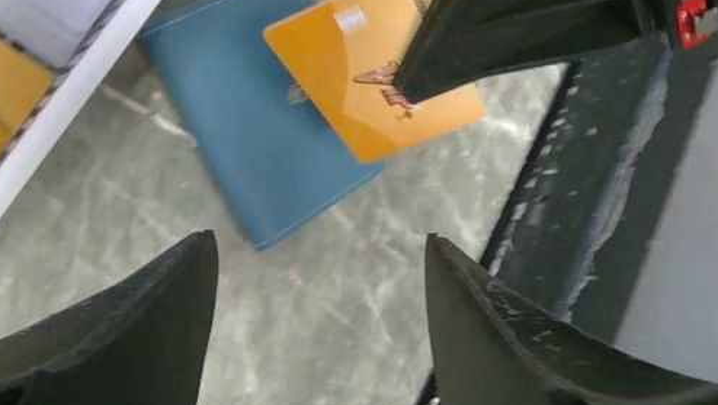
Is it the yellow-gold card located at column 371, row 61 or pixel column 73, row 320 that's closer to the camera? Pixel column 73, row 320
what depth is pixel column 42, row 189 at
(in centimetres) About 24 cm
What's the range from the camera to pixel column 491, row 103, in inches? About 14 in
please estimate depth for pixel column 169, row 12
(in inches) About 10 in
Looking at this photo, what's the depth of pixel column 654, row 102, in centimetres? About 41 cm
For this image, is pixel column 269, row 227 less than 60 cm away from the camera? Yes
